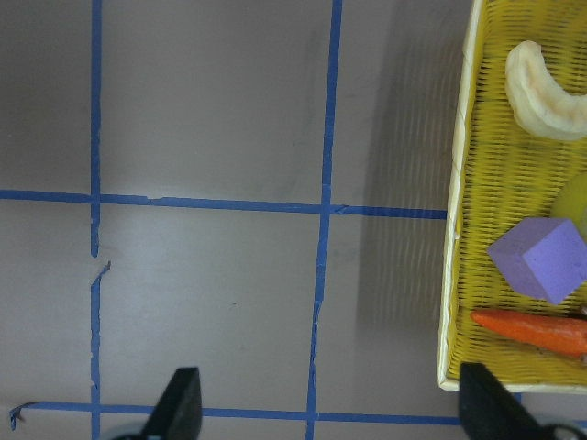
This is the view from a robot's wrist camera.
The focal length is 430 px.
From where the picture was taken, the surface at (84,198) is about 0.453 m away.
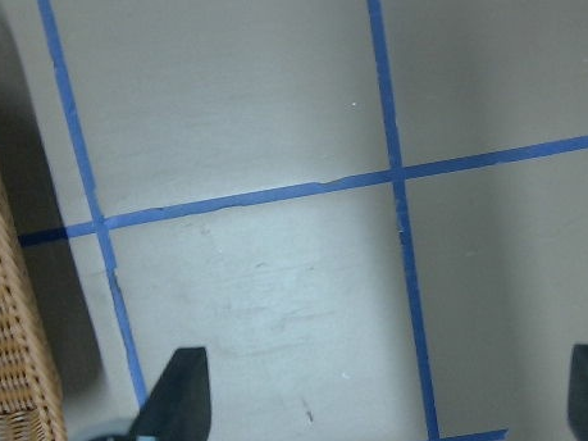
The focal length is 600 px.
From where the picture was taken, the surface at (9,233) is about 0.460 m away.
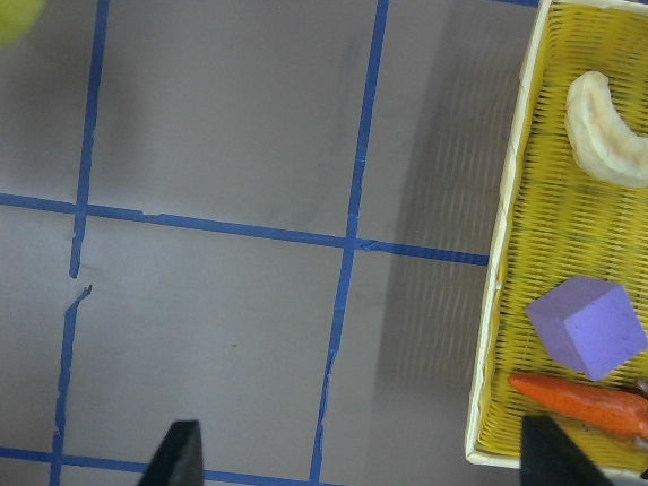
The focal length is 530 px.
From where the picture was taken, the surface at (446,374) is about 0.501 m away.
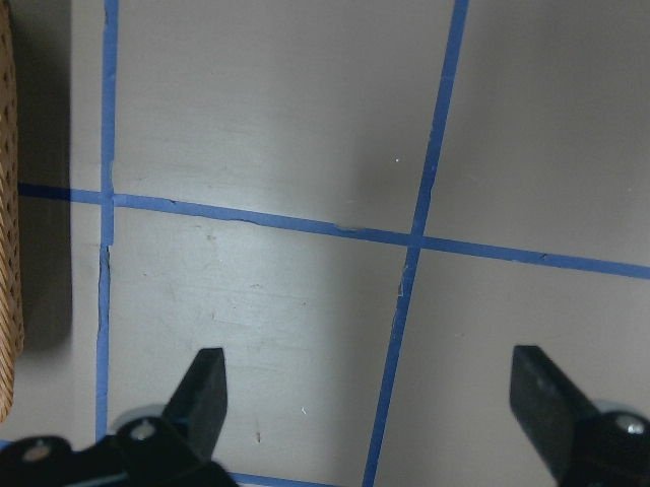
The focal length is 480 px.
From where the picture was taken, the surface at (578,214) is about 0.361 m away.
